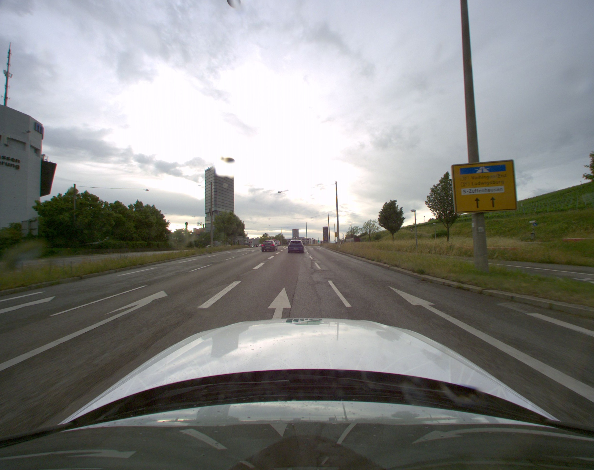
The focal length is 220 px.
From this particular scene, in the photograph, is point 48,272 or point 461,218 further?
point 461,218

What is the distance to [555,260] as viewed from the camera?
9.79 meters

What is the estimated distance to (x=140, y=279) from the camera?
888 cm

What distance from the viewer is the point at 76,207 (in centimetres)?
3622

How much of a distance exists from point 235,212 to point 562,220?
62.8m

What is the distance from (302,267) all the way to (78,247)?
43.4 m

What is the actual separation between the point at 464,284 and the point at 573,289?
197cm

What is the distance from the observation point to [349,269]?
10.1 meters

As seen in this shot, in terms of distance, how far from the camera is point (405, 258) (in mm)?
10752

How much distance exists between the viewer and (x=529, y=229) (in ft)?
111

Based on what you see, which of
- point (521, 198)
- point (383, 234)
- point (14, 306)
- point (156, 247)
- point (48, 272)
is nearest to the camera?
point (14, 306)

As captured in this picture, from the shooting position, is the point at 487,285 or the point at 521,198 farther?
the point at 521,198

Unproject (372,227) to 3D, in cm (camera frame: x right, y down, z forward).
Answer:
(1498, -132, 4700)

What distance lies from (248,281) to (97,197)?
46.6 m

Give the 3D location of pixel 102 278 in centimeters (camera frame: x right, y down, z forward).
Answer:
(-882, 195, 985)

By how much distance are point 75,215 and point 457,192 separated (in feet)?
164

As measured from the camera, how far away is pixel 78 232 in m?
35.5

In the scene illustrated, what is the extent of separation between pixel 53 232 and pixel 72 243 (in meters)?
3.34

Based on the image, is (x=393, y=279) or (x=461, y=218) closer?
(x=393, y=279)

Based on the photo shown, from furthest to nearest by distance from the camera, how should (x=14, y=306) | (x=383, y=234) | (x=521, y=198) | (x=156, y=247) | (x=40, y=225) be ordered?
(x=383, y=234)
(x=156, y=247)
(x=40, y=225)
(x=521, y=198)
(x=14, y=306)

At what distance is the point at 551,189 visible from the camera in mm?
7165

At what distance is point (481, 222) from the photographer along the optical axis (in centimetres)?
4756

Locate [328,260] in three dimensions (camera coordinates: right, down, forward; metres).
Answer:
(1.76, 1.73, 14.42)
